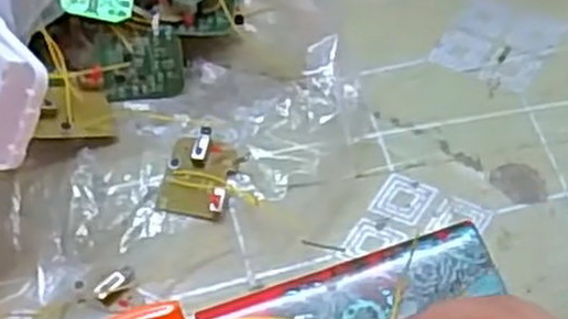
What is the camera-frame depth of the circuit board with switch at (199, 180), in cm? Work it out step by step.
Edge pixels: (208, 127), (178, 215)
Real span across the line of sight ≈ 4.6 cm
Span in pixels = sqrt((208 - 178)^2 + (215 - 127)^2) = 93 px
Focal length ≈ 830 px
Depth = focal length * real span / span in pixels = 830 * 4.6 / 93 = 41.1 cm
